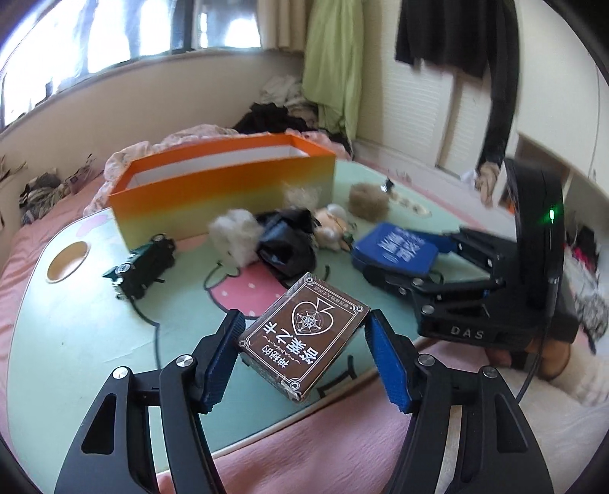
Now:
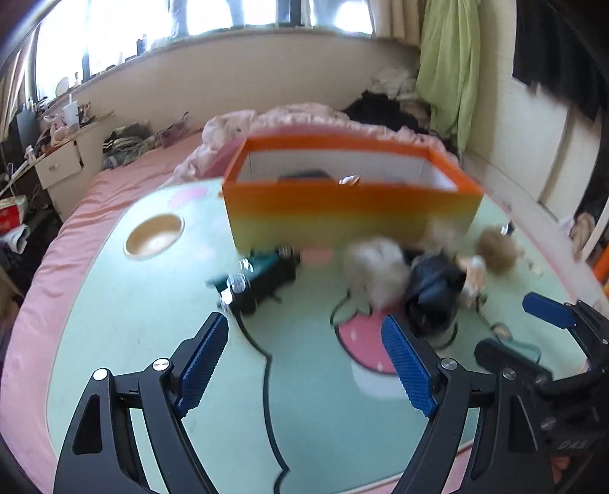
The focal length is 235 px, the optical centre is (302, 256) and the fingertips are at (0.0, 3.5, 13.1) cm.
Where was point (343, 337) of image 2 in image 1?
[215, 296]
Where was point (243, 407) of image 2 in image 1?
[140, 368]
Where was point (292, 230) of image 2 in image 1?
[172, 224]
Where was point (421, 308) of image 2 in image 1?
[268, 250]
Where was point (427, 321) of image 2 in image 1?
[278, 260]
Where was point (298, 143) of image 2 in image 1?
[177, 154]
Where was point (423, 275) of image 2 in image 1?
[270, 225]
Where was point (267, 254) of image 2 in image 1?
[146, 244]
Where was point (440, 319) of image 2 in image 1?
[288, 255]
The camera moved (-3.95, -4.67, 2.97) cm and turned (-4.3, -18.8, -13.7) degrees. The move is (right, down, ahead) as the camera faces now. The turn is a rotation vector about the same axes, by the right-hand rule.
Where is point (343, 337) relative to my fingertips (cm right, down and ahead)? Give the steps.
Match in image 1: (215, 296)
Lens distortion: small
Without the rotation = (215, 296) rotated by (4.3, 18.8, 13.7) degrees = (291, 265)
Shift in y = 265 - 337 = -72 px
Pixels from centre = 265 - 256 = 9 px
Depth = (focal length * move down - pixels from centre * move ahead) / shift = (235 * (-4.67) - 9 * 2.97) / (-72) = (-1097.45 - 26.73) / (-72) = -1124.18 / (-72) = 15.6 cm
Right of the camera: about 2.9 cm
Down from the camera: about 5.7 cm
From the fingertips = (right, down, depth) - fingertips = (2.9, 5.7, 15.6) - (0.0, 3.5, 13.1) = (2.9, 2.2, 2.5) cm
Between the fingers? no
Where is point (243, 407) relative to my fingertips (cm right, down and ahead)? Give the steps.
Match in image 1: (140, 368)
Lens distortion: too large to triangulate
Estimated depth: about 11.5 cm
Right of the camera: about -3.5 cm
Down from the camera: about 8.9 cm
From the fingertips = (right, down, depth) - fingertips = (-3.5, 8.9, 11.5) - (0.0, 3.5, 13.1) = (-3.5, 5.4, -1.6) cm
Between the fingers? no
